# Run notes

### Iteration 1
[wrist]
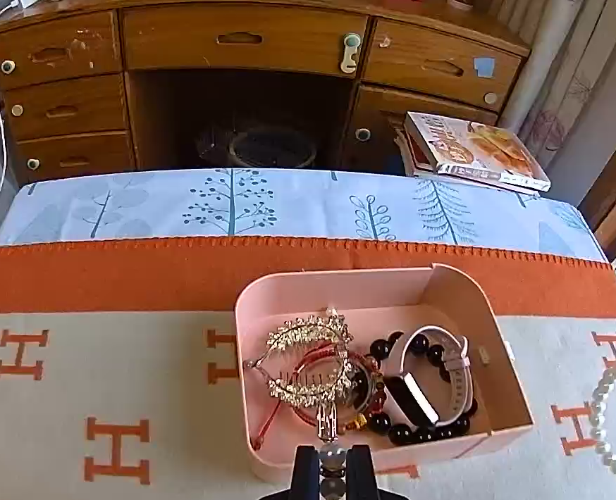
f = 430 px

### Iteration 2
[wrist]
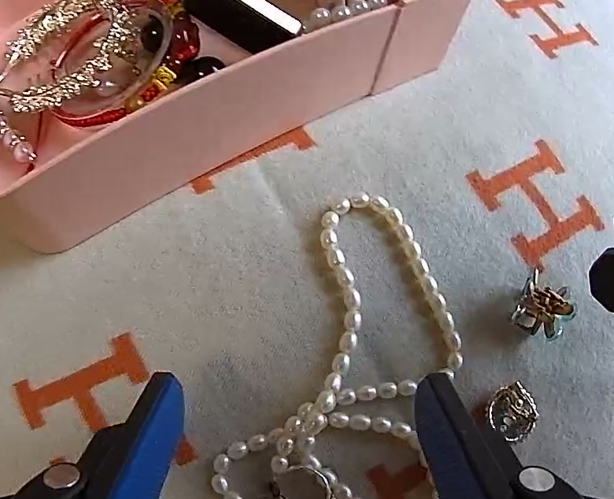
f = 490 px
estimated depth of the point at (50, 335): 140 mm
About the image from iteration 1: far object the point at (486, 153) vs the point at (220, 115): the point at (220, 115)
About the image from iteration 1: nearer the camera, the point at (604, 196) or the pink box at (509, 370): the pink box at (509, 370)
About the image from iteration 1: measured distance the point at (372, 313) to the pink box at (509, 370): 114 mm
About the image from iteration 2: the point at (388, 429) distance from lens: 138 mm
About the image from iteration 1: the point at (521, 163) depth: 736 mm
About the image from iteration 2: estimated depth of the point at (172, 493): 128 mm
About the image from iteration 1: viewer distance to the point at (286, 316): 319 mm
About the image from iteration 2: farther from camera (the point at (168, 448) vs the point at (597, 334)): the point at (597, 334)
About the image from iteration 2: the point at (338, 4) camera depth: 169 mm
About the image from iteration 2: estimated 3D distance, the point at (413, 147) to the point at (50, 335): 143 mm
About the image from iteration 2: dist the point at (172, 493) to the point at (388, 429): 68 mm
